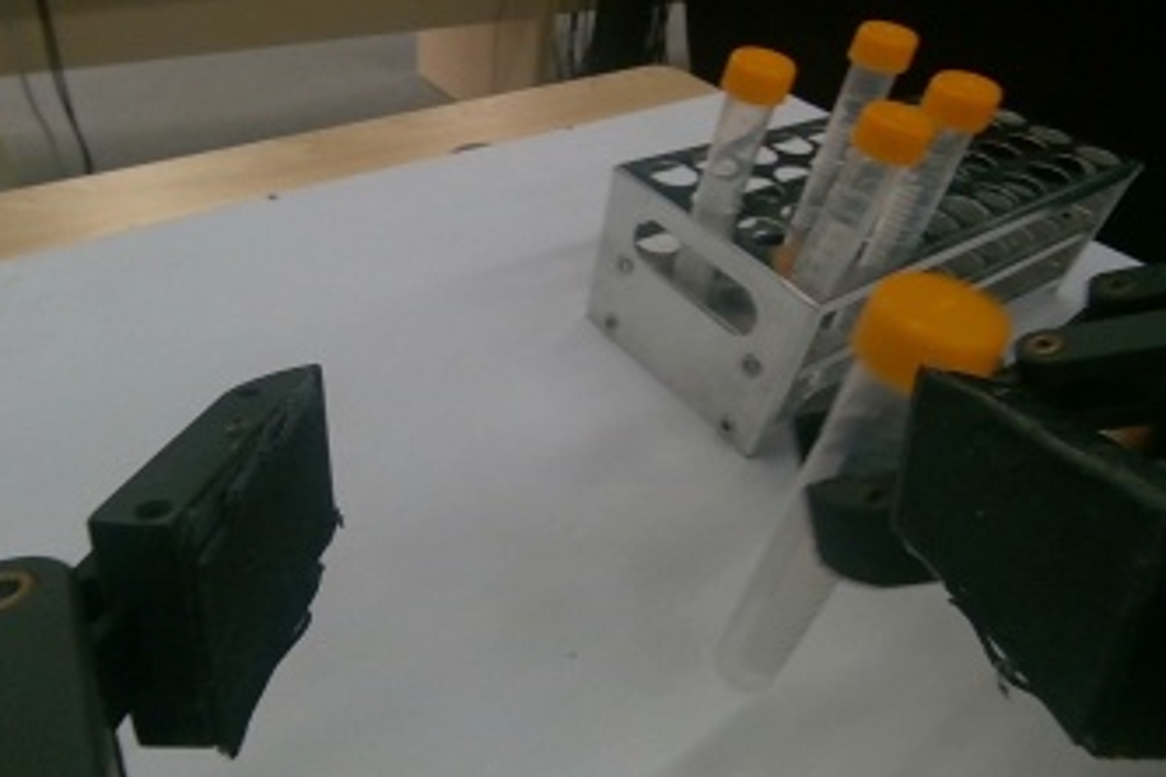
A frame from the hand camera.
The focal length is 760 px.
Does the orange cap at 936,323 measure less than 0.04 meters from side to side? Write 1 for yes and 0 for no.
1
